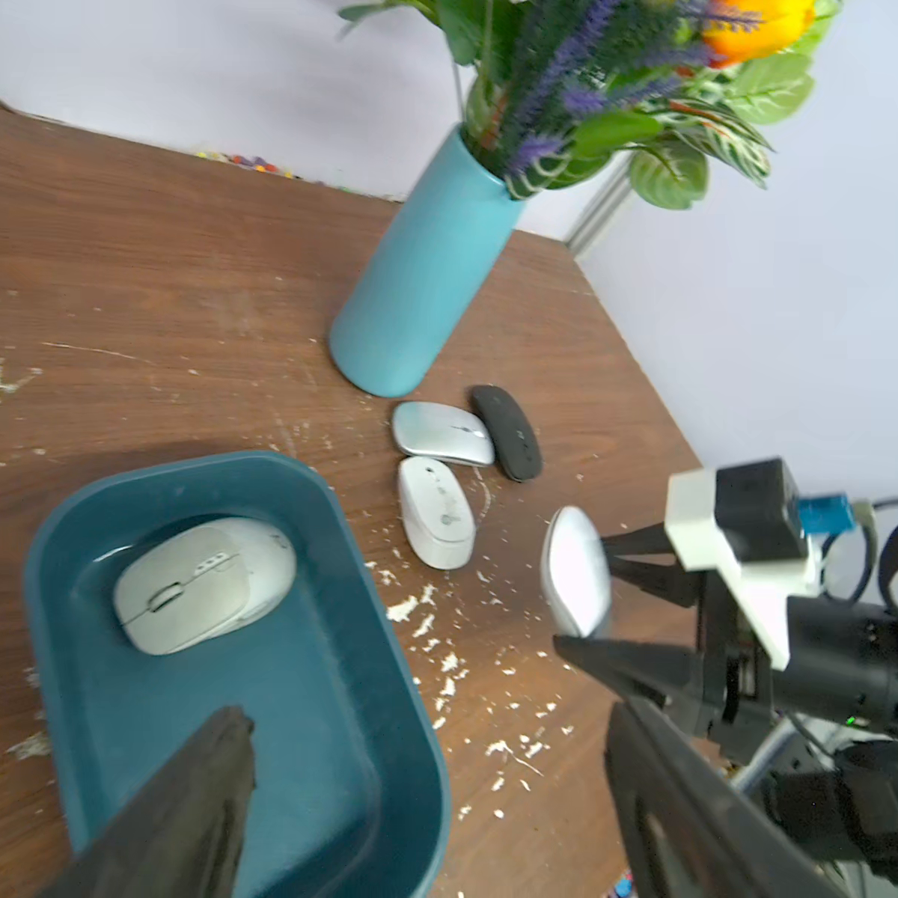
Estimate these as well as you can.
[request] Camera distance of the flat white mouse seen at 435,513? Tell me briefly.
[reply] Close to 16.1 inches.
[request] Camera distance of the black mouse seen at 506,432? Tell me briefly.
[reply] Close to 20.2 inches.
[request] Camera distance of the silver mouse seen at 443,435? Tell me briefly.
[reply] Close to 18.5 inches.
[request] How wide is the silver mouse seen at 443,435, for grasping purposes? Tell me briefly.
[reply] Something like 2.1 inches.
[request] Estimate the real-world distance between the flat white mouse seen at 435,513 and the black mouse seen at 506,432. Tell me briefly.
[reply] Roughly 5.6 inches in a straight line.
